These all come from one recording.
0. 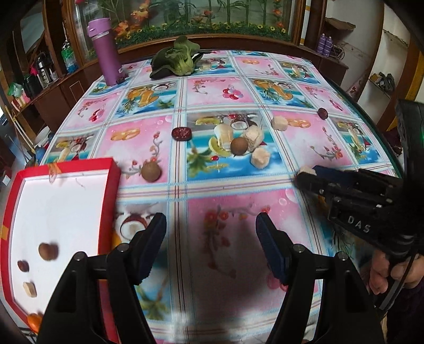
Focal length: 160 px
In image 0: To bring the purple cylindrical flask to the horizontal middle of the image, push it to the right.
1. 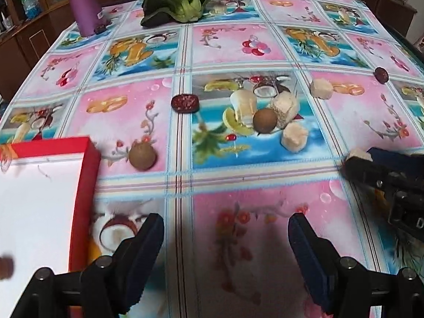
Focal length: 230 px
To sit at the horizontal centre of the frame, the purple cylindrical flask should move right.
